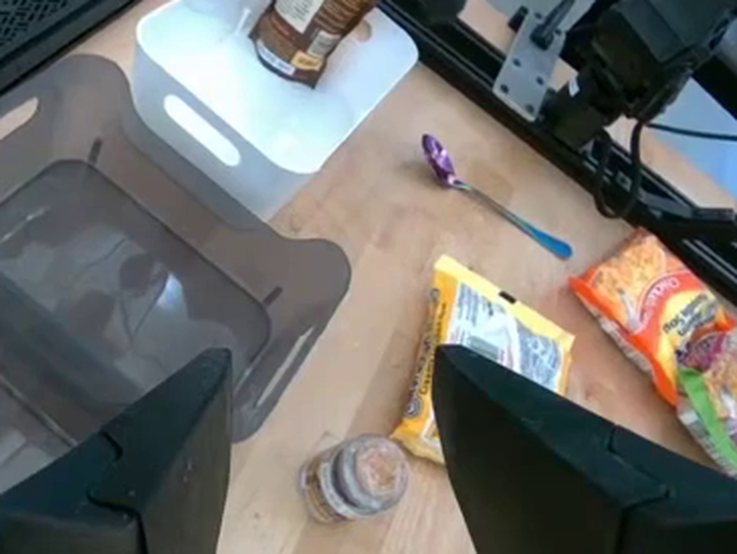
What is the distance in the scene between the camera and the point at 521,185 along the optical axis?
625mm

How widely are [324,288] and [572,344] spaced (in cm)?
26.8

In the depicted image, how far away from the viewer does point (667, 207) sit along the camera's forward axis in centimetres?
67.2

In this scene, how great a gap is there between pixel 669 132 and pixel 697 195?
0.092m

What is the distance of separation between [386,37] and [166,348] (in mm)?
293

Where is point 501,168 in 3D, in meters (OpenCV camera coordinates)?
(0.119, -0.100, 0.621)

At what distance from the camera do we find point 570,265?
603 mm

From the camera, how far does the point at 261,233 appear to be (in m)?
0.381

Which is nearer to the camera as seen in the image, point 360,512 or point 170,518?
point 170,518

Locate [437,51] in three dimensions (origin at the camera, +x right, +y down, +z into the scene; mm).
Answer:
(64, -215, 633)

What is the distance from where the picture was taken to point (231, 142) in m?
0.370

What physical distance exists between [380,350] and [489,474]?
363 millimetres

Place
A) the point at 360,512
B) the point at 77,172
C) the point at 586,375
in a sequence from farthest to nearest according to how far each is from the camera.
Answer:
the point at 586,375
the point at 77,172
the point at 360,512

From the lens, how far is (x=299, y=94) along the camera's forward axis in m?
0.520

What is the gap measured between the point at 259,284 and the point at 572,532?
346 mm

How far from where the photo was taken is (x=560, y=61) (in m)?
0.739

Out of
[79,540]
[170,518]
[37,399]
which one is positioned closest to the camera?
[79,540]

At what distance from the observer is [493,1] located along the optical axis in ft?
2.496

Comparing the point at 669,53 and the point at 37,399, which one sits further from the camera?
the point at 669,53

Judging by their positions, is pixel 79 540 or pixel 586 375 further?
pixel 586 375

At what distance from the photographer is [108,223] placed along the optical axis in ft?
1.254

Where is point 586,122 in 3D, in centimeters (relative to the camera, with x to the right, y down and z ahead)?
(20.0, -14.5, 64.2)

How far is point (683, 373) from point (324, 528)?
326mm
